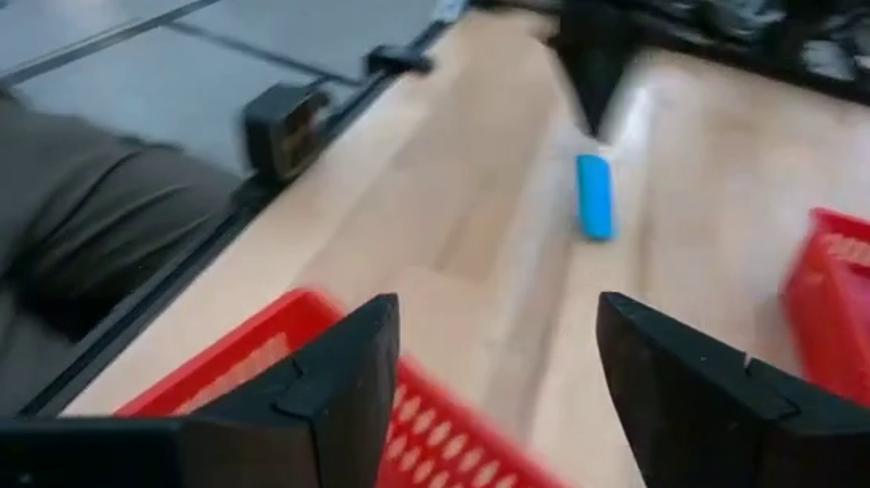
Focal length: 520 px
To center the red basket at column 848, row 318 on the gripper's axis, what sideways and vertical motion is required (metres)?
Right by 0.181 metres / down by 0.072 metres
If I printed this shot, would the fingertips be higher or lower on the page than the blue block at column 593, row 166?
Lower
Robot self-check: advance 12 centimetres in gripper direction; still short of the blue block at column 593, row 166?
Yes
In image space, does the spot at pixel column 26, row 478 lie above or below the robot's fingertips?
Below
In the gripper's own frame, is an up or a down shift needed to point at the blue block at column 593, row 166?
Down
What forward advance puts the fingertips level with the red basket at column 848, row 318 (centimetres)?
11.7 centimetres
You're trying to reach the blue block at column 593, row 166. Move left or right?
Right
